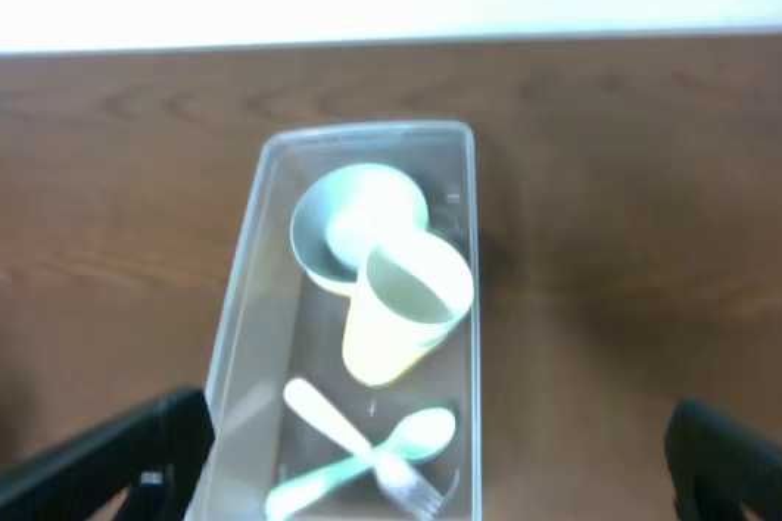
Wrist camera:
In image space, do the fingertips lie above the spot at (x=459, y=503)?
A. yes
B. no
A
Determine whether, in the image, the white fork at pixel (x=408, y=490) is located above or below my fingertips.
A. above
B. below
B
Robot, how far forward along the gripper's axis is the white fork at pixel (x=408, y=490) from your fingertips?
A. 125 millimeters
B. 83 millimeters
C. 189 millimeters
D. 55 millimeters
C
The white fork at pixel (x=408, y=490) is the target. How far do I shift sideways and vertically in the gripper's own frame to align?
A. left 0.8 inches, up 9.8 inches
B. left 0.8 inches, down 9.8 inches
B
